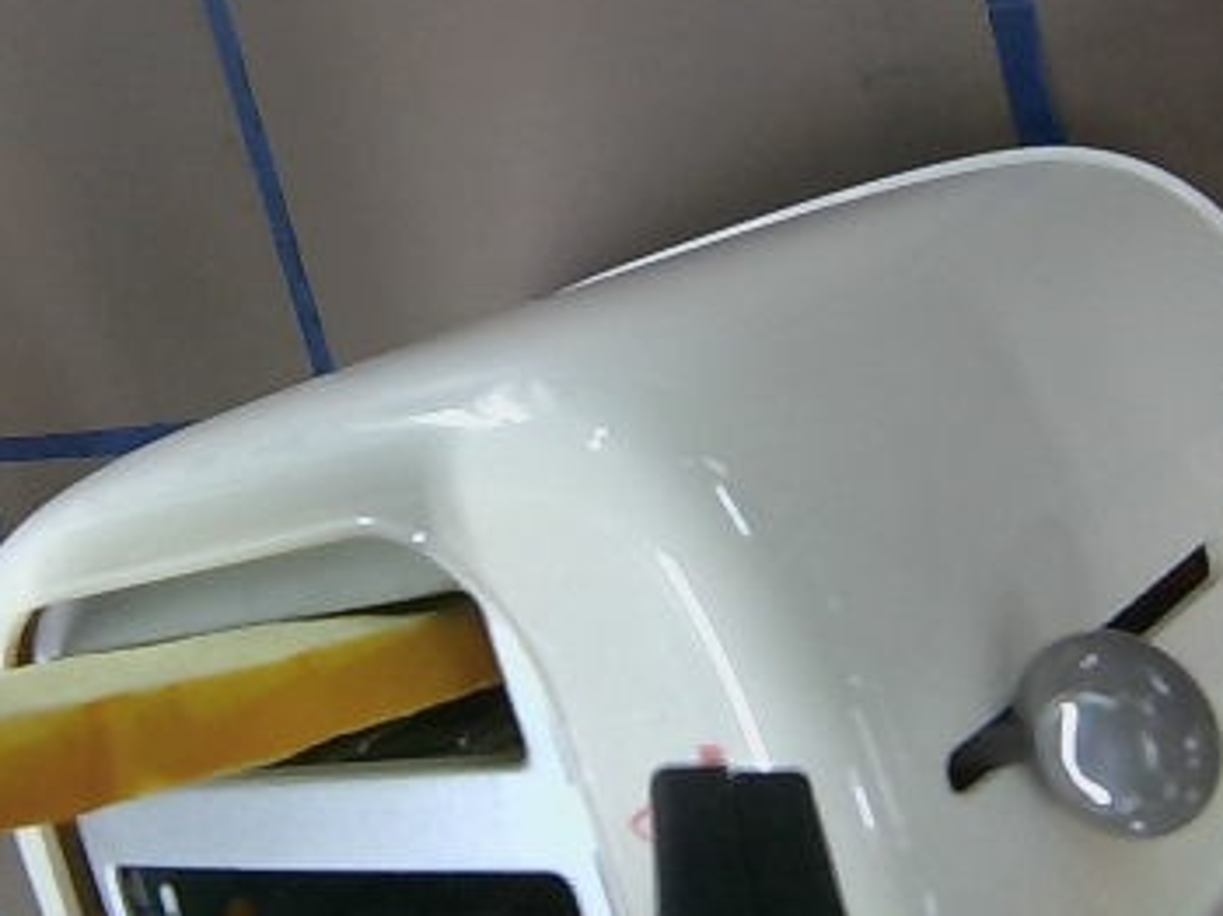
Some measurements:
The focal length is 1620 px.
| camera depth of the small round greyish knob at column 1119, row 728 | 18.4 cm |
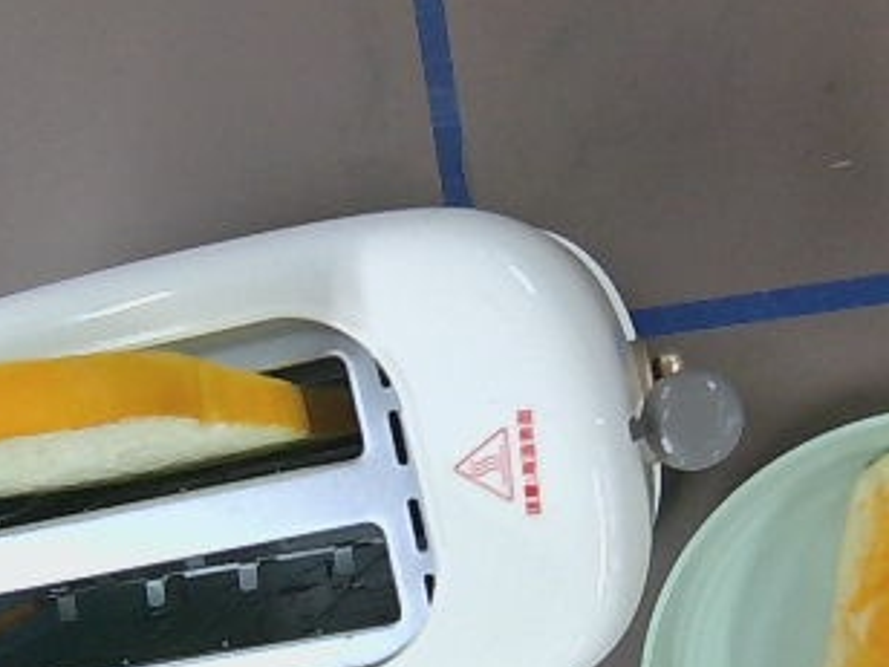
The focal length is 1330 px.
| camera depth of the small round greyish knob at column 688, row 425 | 32.8 cm |
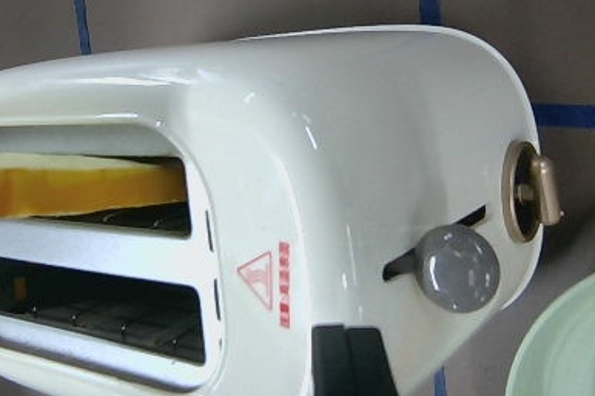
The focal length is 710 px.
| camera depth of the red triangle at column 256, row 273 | 20.2 cm |
